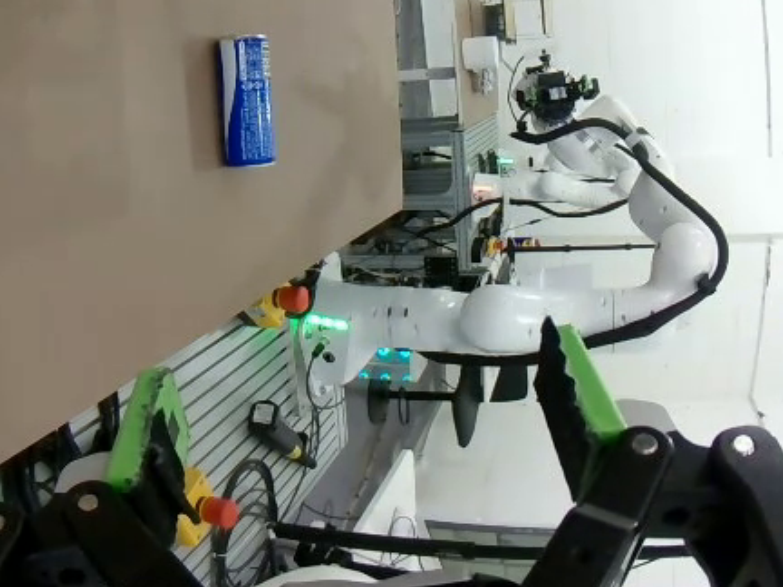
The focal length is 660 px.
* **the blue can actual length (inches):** 5.1
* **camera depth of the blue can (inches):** 25.5
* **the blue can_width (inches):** 2.0
